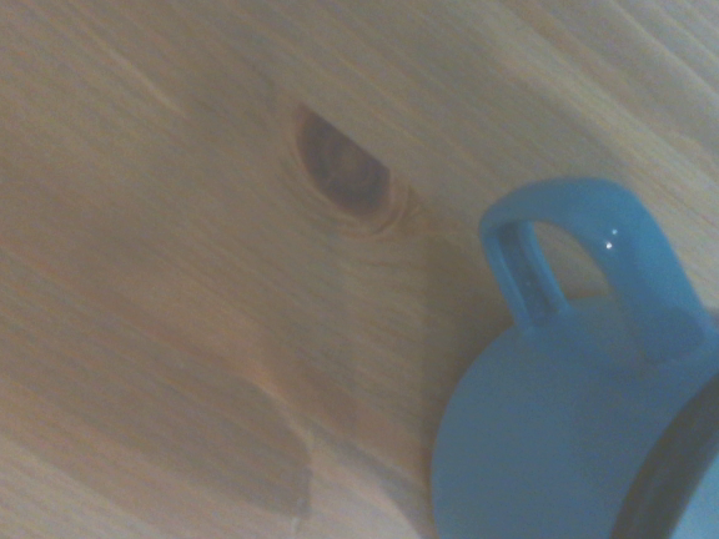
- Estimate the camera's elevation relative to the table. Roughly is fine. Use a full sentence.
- The lens's height over the table is 6 inches.
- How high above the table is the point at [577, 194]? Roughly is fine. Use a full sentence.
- Measured up from the table, the point at [577, 194] is at 2 inches.
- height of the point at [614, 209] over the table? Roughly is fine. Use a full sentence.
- Measured up from the table, the point at [614, 209] is at 2 inches.
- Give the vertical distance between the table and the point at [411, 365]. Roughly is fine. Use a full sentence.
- Measured up from the table, the point at [411, 365] is at 0 inches.
